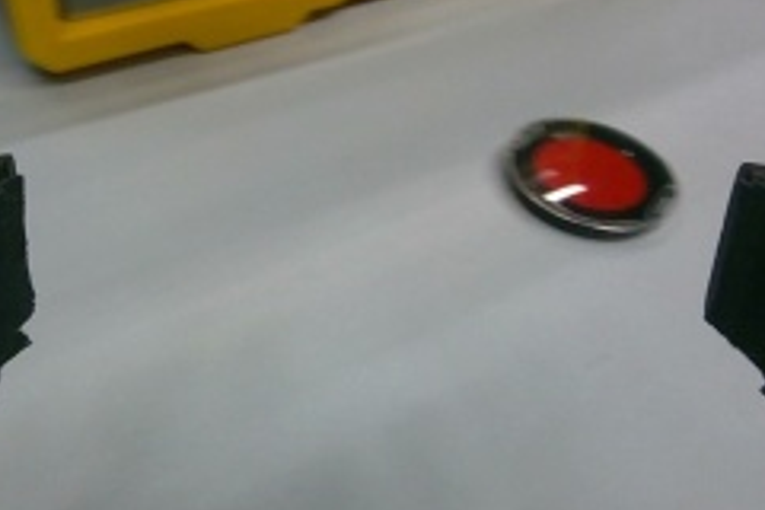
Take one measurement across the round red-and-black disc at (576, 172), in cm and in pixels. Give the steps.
Real size ≈ 5.8 cm
Endpoints: (513, 141), (661, 215)
Size in pixels = √((661 - 513)² + (215 - 141)²) = 165 px
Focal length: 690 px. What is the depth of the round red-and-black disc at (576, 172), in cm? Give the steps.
Depth = focal length · real size / size in pixels = 690 · 5.8 / 165 = 24.3 cm
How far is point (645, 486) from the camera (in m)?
0.18
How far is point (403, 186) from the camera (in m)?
0.26
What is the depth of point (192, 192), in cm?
25.1
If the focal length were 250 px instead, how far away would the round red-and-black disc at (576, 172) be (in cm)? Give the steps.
Depth = focal length · real size / size in pixels = 250 · 5.8 / 165 = 8.8 cm
